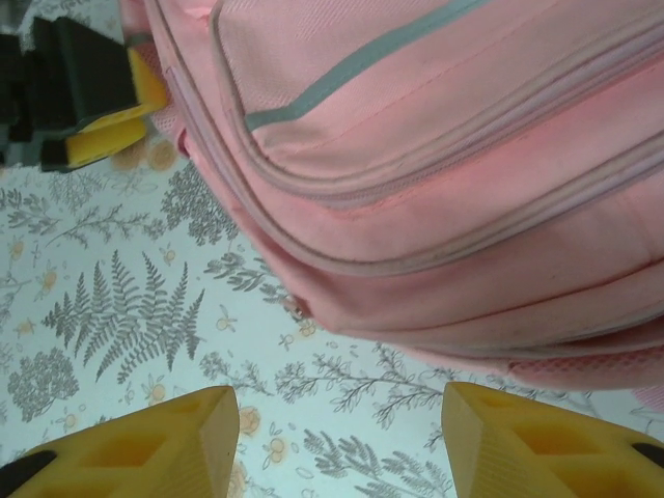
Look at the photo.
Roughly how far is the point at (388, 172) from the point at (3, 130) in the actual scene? Estimated: 20.1 centimeters.
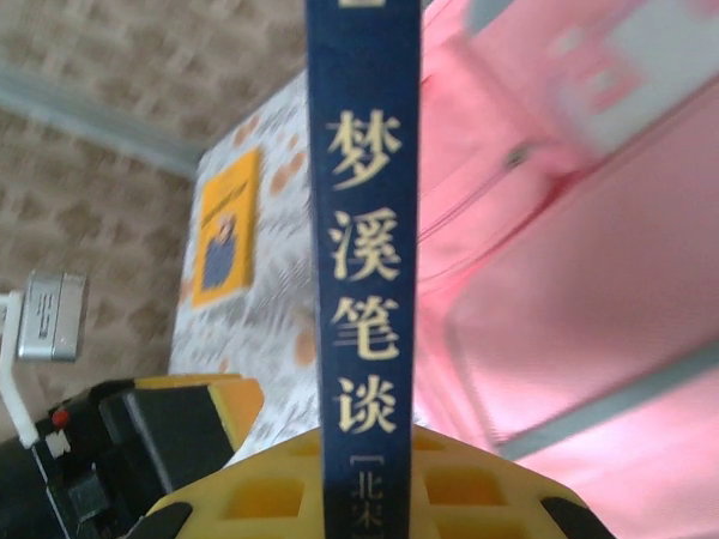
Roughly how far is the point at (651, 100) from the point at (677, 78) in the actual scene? Estimated: 1.3 centimeters.
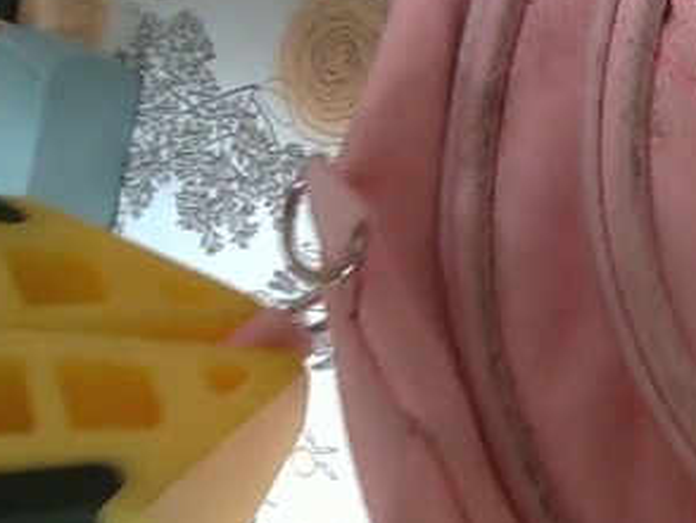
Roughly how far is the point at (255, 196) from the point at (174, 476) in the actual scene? Estimated: 16.4 centimeters.
